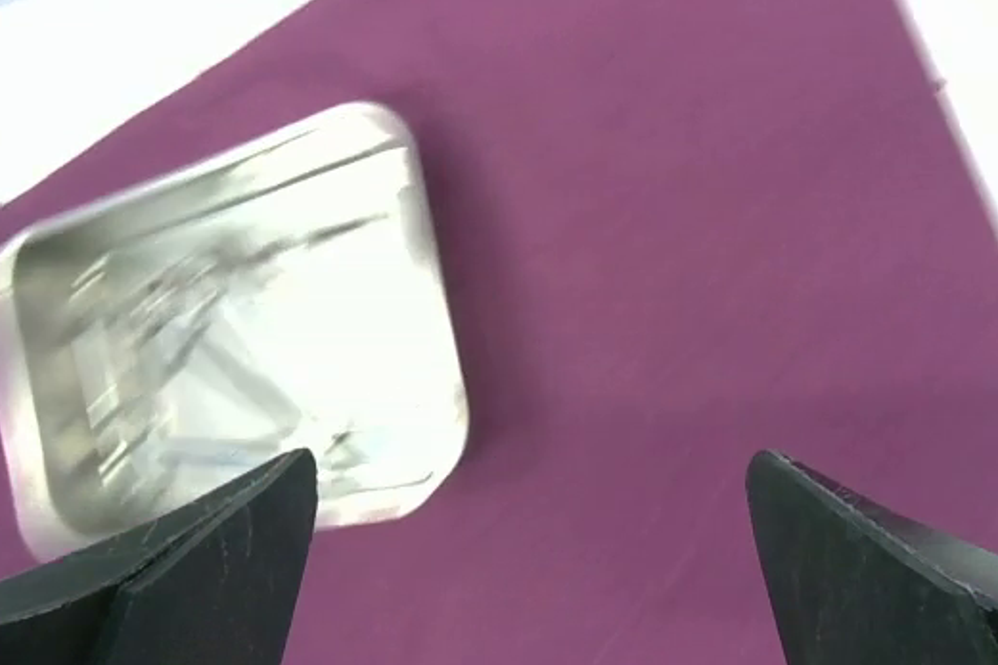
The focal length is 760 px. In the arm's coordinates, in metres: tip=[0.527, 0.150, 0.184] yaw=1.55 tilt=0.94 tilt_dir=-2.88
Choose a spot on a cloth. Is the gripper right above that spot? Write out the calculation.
Cloth: pixel (721, 250)
Spot straight below the gripper: (678, 423)
Offset right in the picture: about 0.017 m
Offset up in the picture: about 0.068 m
Picture right, in the arm's axes = (cos(yaw), sin(yaw)) = (cos(1.55), sin(1.55)) = (0.021, 1.000)
Picture up, in the arm's axes = (-sin(yaw), cos(yaw)) = (-1.000, 0.021)
Move = offset right * picture right + offset up * picture up = 0.017 * (0.021, 1.000) + 0.068 * (-1.000, 0.021) = (-0.068, 0.018) m
Target = tip + move = (0.527, 0.150) + (-0.068, 0.018) = (0.459, 0.168) m
Distance to move = sqrt((-0.068)^2 + 0.018^2) = 0.070 m
Lined up (within 0.02 m)? 0.070 >= 0.02, so no
